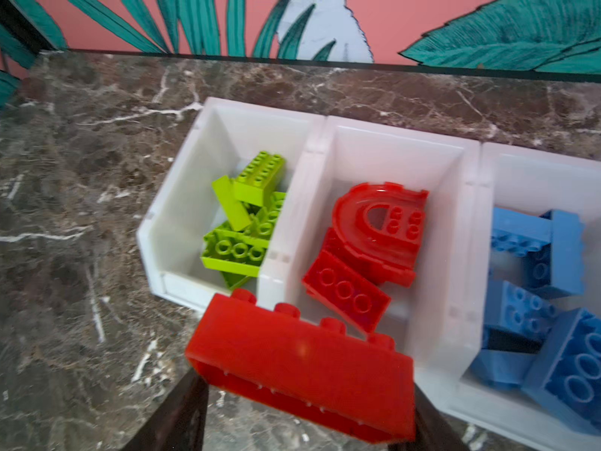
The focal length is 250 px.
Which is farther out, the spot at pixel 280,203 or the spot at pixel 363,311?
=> The spot at pixel 280,203.
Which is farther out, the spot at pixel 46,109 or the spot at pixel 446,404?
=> The spot at pixel 46,109.
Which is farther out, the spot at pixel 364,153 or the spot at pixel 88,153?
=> The spot at pixel 88,153.
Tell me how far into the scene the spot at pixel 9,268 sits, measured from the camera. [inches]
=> ~11.7 inches.
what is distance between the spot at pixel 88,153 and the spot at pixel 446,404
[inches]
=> ~19.1 inches.
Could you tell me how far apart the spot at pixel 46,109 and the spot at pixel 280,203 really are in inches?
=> ~17.4 inches.
